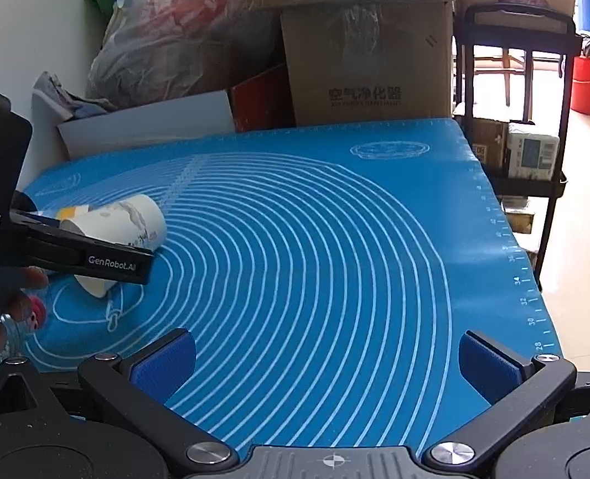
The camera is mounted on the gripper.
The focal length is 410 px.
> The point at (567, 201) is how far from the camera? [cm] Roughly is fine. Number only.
110
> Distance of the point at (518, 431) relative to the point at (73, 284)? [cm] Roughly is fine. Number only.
37
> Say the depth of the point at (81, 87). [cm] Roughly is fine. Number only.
74
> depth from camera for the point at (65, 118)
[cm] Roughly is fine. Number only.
69
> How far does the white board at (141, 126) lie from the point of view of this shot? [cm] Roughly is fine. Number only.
61
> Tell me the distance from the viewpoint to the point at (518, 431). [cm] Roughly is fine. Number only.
6
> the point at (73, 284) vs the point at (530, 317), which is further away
point at (73, 284)
